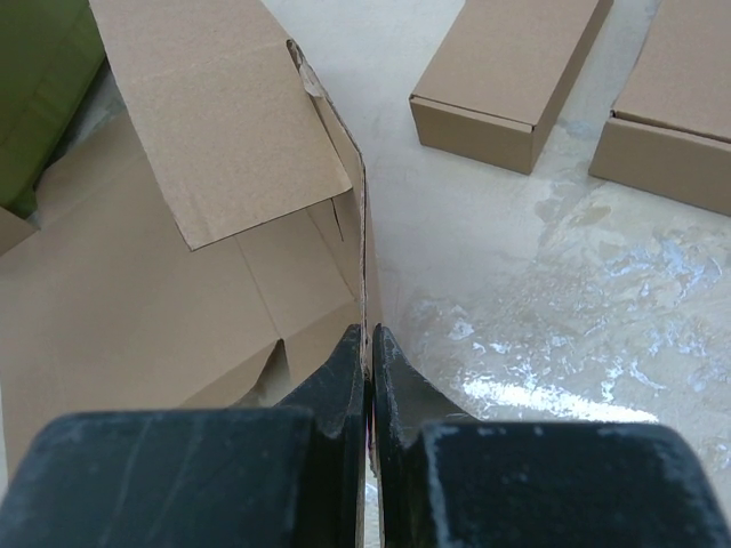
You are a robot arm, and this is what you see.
Prompt: Check which of the spot at (538, 38) and the spot at (685, 361) is farther from the camera.
1: the spot at (538, 38) 2: the spot at (685, 361)
Response: 1

Prompt: Check which of the spot at (568, 54) and the spot at (641, 128) is farther from the camera.
1: the spot at (568, 54) 2: the spot at (641, 128)
Response: 1

Prompt: Check which of the spot at (404, 249) and the spot at (644, 393) is farther from the camera.
1: the spot at (644, 393) 2: the spot at (404, 249)
Response: 2

